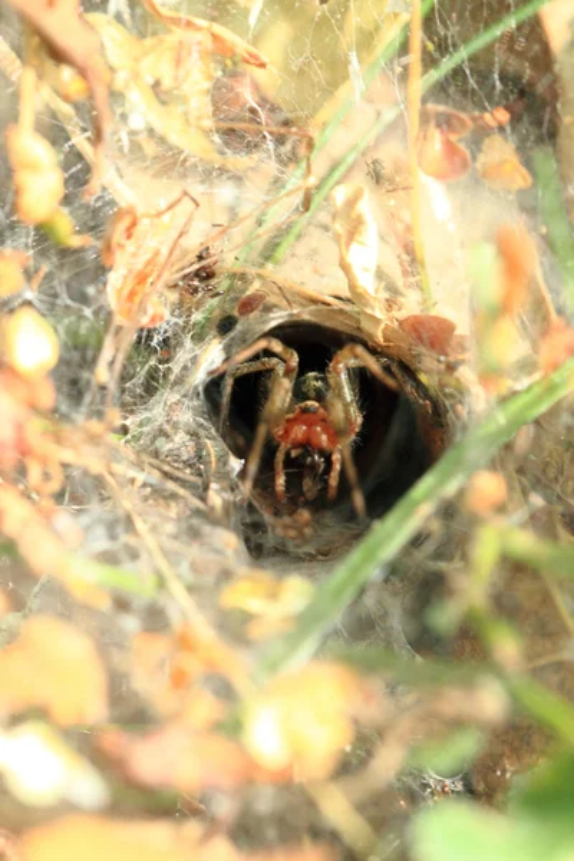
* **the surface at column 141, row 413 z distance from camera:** 12.8 cm.
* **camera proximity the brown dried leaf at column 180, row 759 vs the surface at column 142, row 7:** The brown dried leaf at column 180, row 759.
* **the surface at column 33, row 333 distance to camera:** 11.2 cm.
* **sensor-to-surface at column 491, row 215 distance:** 12.1 cm.
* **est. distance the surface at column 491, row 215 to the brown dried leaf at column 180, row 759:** 6.3 cm.
